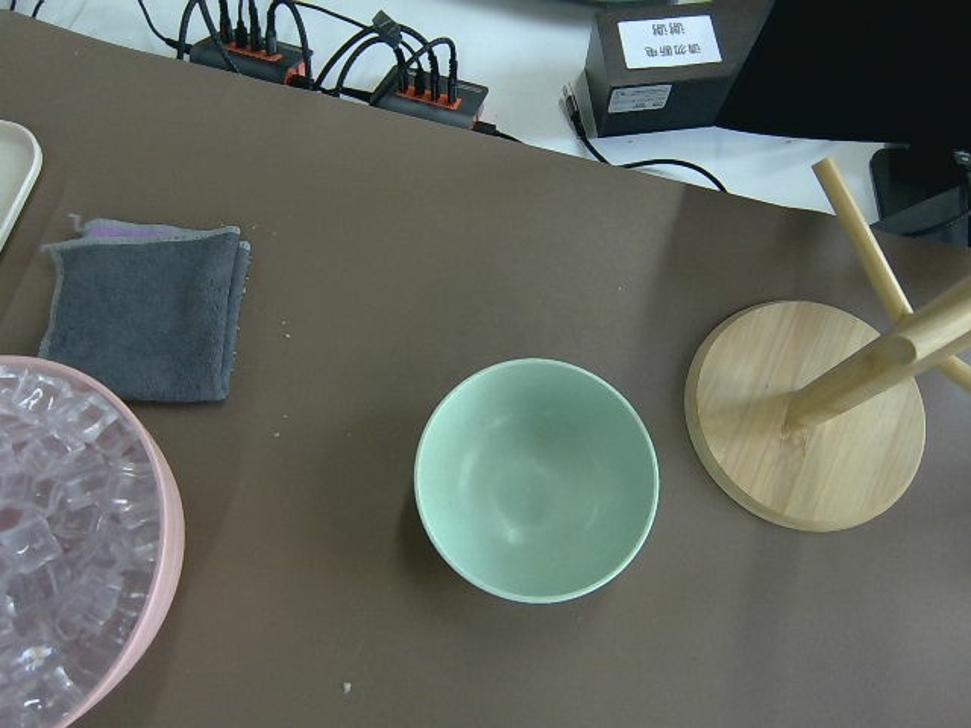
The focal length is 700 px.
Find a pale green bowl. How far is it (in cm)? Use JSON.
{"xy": [537, 463], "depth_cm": 43.2}
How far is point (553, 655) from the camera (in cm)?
41.0
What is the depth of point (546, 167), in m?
0.513
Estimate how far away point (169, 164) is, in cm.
51.4
